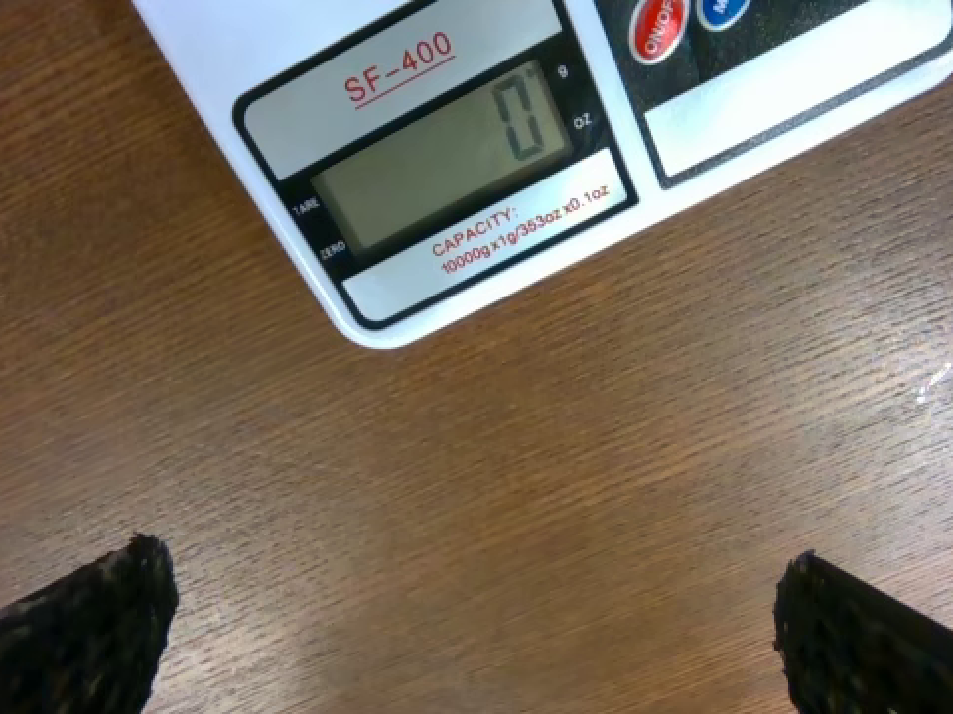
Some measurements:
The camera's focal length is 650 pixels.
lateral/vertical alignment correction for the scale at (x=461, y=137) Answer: 0.2 inches left; 2.1 inches up
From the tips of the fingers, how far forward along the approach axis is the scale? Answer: 2.7 inches
